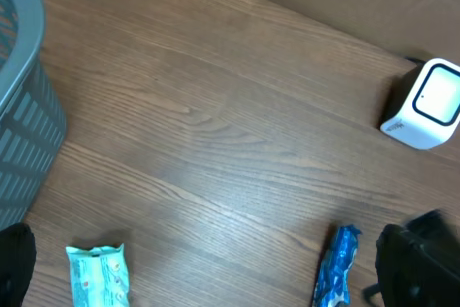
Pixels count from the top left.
The teal packet at (98, 265), relative to the gripper: left side or right side?
left
sideways + vertical offset from gripper axis to the blue packet at (336, 268)
Report lengths in centimeters. Round it.
right by 19; down by 30
Report the distance the teal packet at (98, 265) lies ahead of the fingertips along the gripper's heading. Report lengths in centimeters. Round it. Number only.
22
